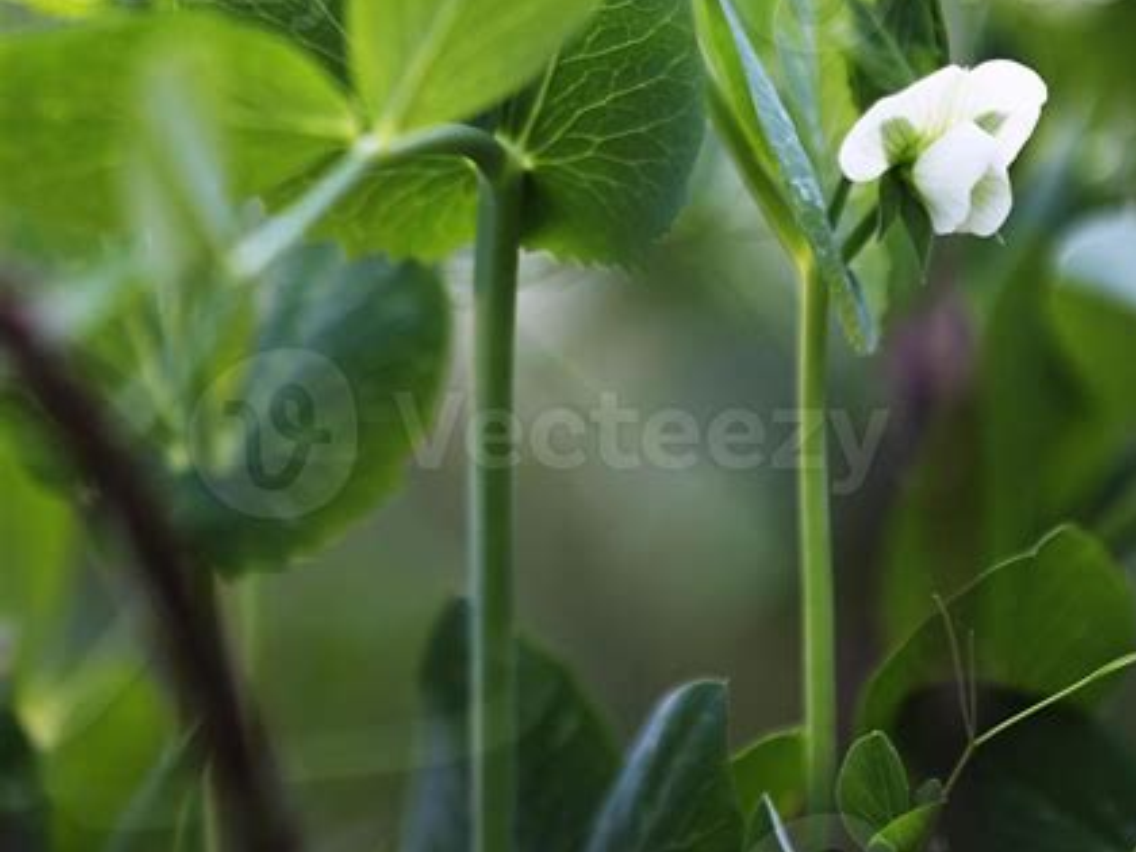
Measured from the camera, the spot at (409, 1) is 34.5 centimeters away.
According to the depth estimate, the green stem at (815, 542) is 40.1 centimeters from the camera.
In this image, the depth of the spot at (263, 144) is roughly 35.5 centimeters.
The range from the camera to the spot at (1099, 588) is 40.7 centimeters.
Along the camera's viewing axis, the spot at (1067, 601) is 40.7 centimeters out.
